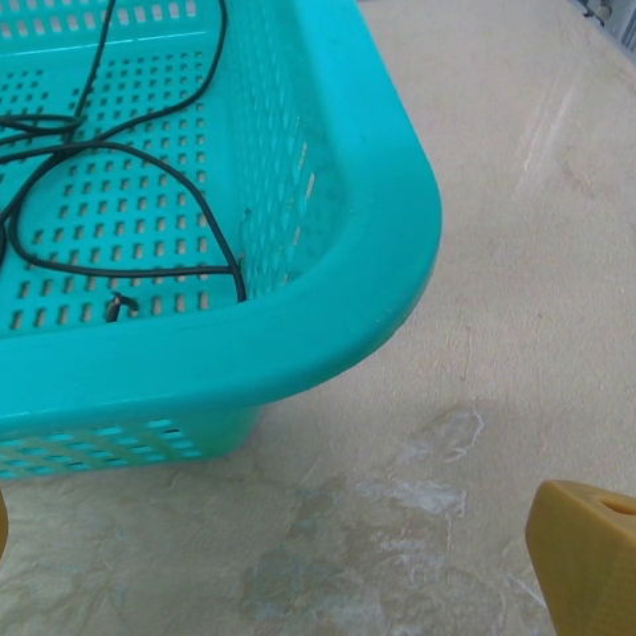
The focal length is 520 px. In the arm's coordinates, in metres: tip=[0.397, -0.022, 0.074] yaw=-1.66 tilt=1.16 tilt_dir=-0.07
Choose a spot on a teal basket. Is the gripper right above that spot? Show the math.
Teal basket: at (298, 146)
Going straight down, the gripper lands at: (265, 503)
Error right in the picture ≈ 0.009 m
Error up in the picture ≈ 0.067 m
Picture right, in the arm's axes = (cos(yaw), sin(yaw)) = (cos(-1.66), sin(-1.66)) = (-0.089, -0.996)
Picture up, in the arm's axes = (-sin(yaw), cos(yaw)) = (0.996, -0.089)
Move = error right × picture right + error up × picture up = 0.009 × (-0.089, -0.996) + 0.067 × (0.996, -0.089) = (0.066, -0.015) m
New position = tip + move = (0.397, -0.022) + (0.066, -0.015) = (0.463, -0.037) m
Distance to move = √(0.066² + (-0.015)²) = 0.068 m
Lined up (within 0.02 m)? 0.068 ≥ 0.02, so no
